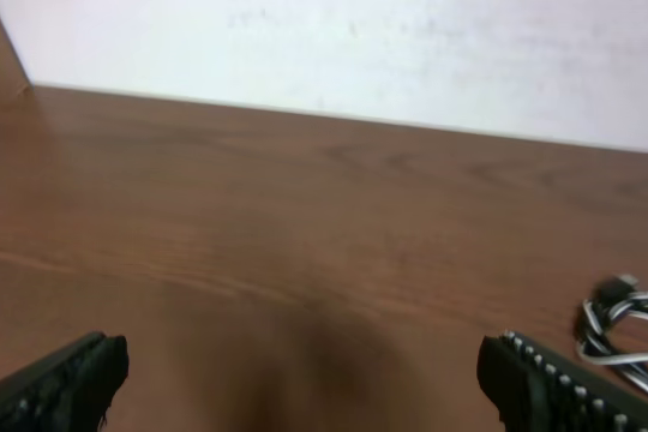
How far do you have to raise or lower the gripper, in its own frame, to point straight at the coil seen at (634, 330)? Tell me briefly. Go 183 millimeters down.
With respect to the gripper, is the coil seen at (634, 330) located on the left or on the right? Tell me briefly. The answer is right.
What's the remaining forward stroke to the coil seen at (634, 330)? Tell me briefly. The coil seen at (634, 330) is 208 millimeters ahead.
